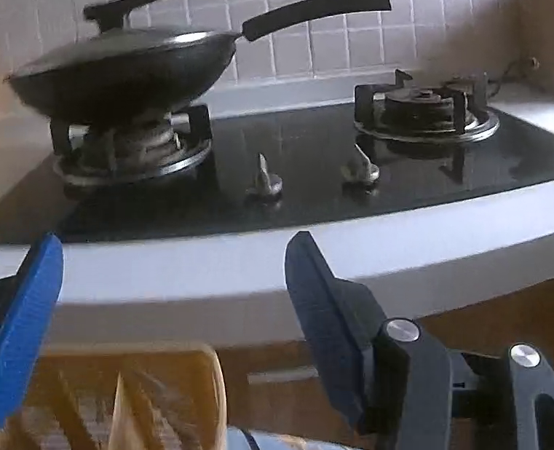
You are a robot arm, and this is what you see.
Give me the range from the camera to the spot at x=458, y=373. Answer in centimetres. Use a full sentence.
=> In this image, the depth of the spot at x=458, y=373 is roughly 8.3 centimetres.
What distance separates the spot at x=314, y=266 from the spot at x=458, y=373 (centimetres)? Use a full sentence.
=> The segment joining the spot at x=314, y=266 and the spot at x=458, y=373 has a length of 4.3 centimetres.
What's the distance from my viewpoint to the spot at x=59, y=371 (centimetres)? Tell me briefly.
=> The spot at x=59, y=371 is at a depth of 20.8 centimetres.
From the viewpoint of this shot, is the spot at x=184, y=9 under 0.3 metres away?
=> Nope.
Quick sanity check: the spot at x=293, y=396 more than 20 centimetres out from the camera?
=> Yep.
